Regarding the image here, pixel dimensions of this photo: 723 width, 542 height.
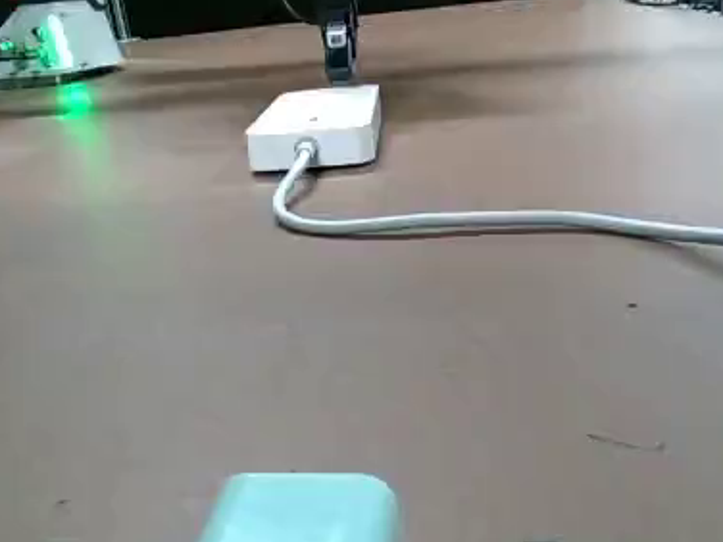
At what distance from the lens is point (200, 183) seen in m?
0.507

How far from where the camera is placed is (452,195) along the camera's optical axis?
429mm

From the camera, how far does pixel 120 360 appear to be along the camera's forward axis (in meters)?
0.280

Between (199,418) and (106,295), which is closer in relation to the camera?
(199,418)

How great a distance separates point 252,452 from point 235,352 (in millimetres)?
65

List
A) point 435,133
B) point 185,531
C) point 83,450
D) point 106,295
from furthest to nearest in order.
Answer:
1. point 435,133
2. point 106,295
3. point 83,450
4. point 185,531

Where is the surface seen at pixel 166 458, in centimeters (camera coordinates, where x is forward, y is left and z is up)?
(22.0, 5.8, -5.6)

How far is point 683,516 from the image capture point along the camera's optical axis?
179 mm

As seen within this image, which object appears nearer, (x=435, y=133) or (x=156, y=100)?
(x=435, y=133)

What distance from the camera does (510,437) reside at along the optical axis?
0.704ft

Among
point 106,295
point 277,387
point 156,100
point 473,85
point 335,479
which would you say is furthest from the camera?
point 156,100

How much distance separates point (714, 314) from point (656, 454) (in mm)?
90

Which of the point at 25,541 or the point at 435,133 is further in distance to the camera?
the point at 435,133

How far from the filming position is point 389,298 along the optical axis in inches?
12.14

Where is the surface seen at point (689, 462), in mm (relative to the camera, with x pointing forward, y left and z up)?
(196, -87, -51)

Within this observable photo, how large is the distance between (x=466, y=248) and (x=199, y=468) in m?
0.181

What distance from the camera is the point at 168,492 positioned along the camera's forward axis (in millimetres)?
206

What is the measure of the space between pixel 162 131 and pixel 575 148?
389mm

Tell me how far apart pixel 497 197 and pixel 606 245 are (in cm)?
9.1

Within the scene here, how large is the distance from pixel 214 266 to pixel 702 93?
45.4cm

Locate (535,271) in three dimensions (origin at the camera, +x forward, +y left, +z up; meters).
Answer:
(0.319, -0.074, -0.001)

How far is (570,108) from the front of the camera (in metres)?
0.610

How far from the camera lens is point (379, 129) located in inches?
23.81
